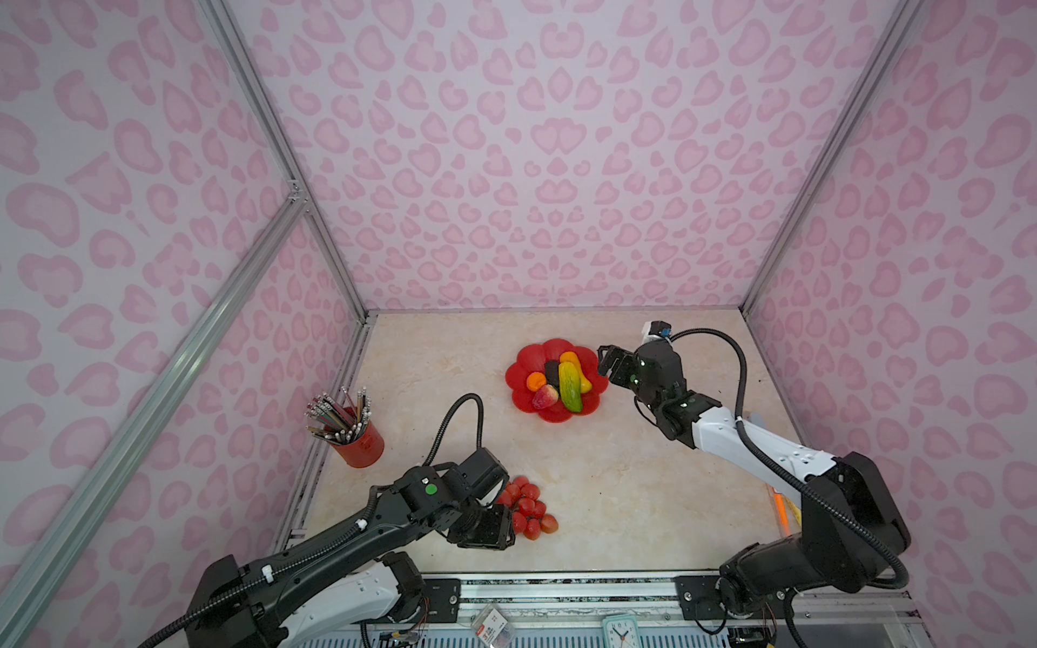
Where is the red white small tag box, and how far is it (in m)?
(491, 619), 0.707 m
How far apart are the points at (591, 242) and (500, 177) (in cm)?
29.6
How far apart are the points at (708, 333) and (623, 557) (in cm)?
46.8
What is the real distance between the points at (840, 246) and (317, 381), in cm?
129.7
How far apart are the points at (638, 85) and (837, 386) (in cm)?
79.6
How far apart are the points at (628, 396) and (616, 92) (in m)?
0.691
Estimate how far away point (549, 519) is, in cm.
82.7
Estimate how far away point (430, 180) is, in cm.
96.0
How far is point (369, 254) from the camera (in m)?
1.118
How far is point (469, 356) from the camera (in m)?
1.128
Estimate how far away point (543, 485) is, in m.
0.889
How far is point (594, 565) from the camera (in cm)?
79.6
